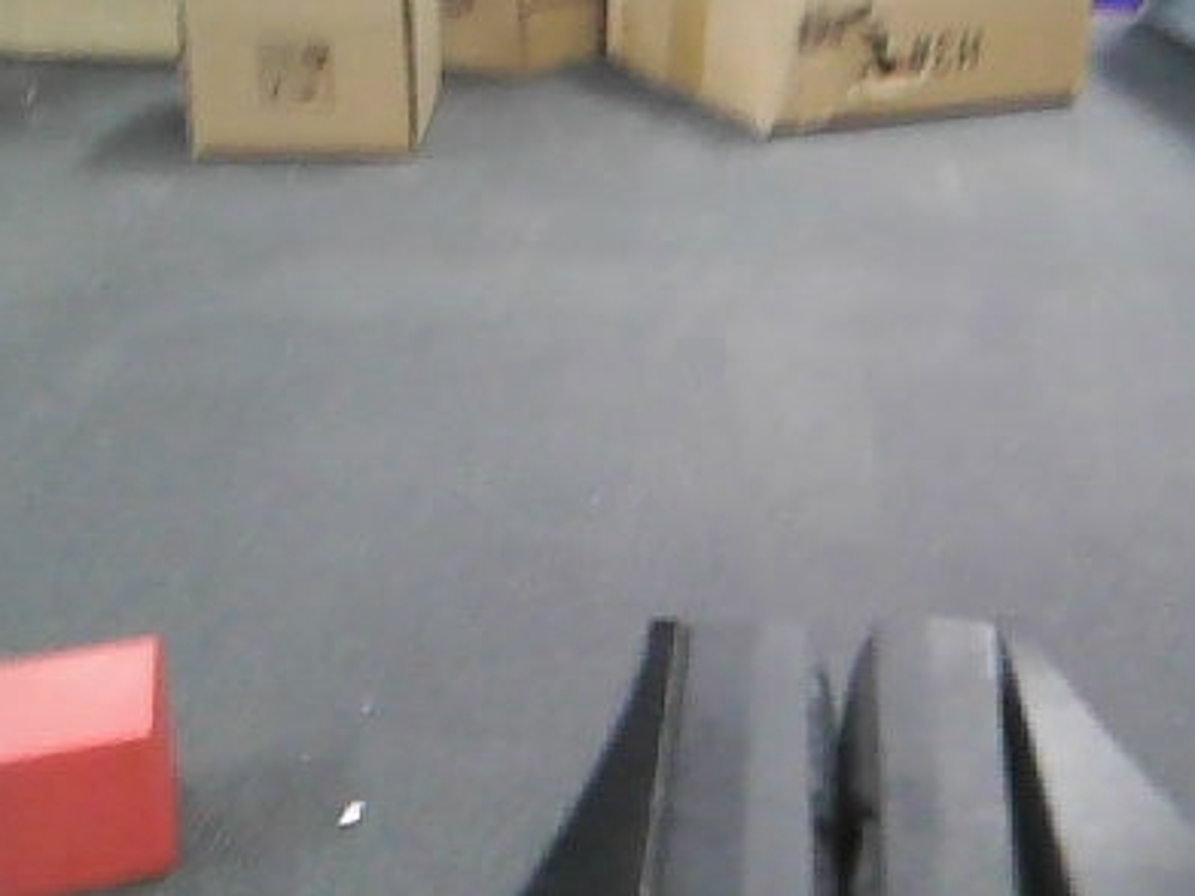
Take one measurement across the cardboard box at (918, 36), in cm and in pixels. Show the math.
True size ≈ 33.2 cm
Opposite edges: (610, 29), (1085, 40)
Size in the image = sqrt((1085 - 610)^2 + (40 - 29)^2) = 475 px
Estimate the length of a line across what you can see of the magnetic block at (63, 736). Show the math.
True size ≈ 5.1 cm
Opposite edges: (49, 652), (88, 887)
Size in the image = sqrt((88 - 49)^2 + (887 - 652)^2) = 238 px
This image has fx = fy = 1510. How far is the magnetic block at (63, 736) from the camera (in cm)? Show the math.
Depth = focal length * true size / size in the image = 1510 * 5.1 / 238 = 32.4 cm
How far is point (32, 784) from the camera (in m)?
0.31
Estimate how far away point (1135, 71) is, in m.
1.15
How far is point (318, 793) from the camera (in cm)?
35.3
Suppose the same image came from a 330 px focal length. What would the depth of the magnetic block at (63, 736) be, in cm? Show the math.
Depth = focal length * true size / size in the image = 330 * 5.1 / 238 = 7.1 cm
